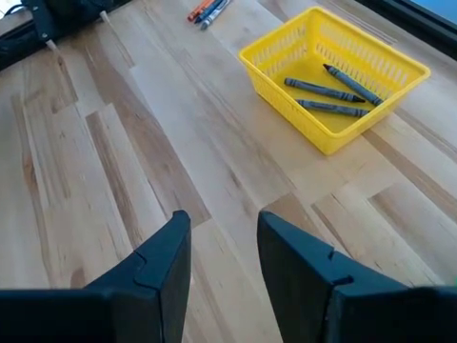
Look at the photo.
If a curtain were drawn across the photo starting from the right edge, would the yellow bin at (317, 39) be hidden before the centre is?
yes
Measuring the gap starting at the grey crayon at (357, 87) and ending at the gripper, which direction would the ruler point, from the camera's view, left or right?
left
